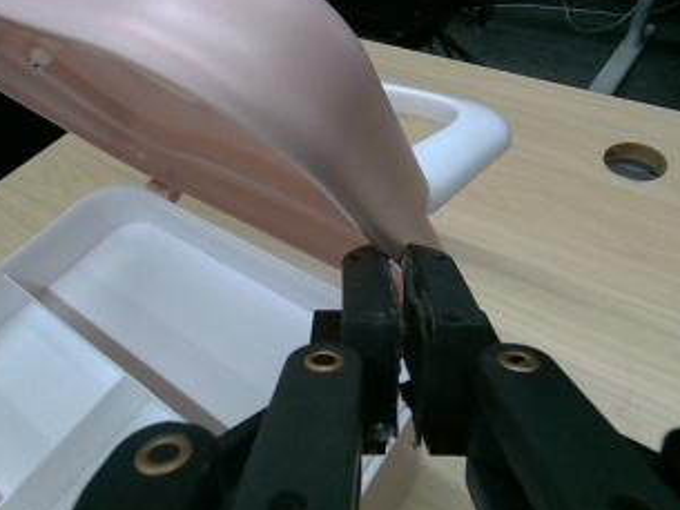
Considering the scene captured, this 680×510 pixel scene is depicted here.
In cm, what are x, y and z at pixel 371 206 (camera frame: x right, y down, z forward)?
(0.6, -1.0, 9.9)

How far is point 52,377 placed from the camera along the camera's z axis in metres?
0.241

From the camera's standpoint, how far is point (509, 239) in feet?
1.223

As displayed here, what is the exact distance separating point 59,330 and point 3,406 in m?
0.042

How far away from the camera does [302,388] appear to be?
65 mm

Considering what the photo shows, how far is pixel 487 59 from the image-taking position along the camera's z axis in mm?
1596

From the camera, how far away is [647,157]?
0.416 metres

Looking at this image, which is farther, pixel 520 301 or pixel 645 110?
pixel 645 110

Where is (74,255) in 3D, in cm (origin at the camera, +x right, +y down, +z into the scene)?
(-15.1, 0.0, 27.8)

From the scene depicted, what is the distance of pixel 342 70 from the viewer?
83 mm

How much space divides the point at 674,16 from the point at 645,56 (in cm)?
26.1

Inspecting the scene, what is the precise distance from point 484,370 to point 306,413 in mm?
27

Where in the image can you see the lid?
(215,110)

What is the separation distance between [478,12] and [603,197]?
5.414 feet

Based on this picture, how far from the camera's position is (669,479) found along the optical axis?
0.056 metres

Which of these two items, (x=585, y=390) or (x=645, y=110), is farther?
(x=645, y=110)

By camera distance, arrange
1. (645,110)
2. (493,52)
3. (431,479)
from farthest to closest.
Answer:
(493,52)
(645,110)
(431,479)

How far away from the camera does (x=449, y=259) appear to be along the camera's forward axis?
3.98 inches
